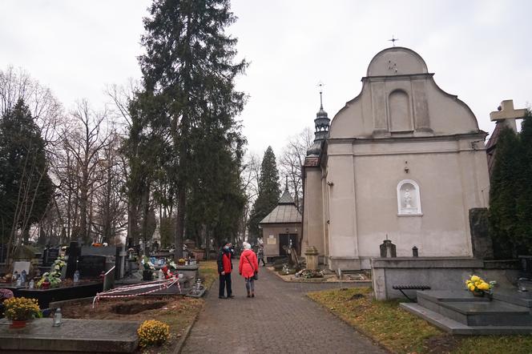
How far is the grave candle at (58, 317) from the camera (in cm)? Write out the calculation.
Edges: (57, 307), (57, 327)
Real span ≈ 29.1 cm
Apparent span = 327 - 307 = 20 px
Focal length ≈ 400 px
Depth = focal length * real span / apparent span = 400 * 29.1 / 20 = 582.0 cm
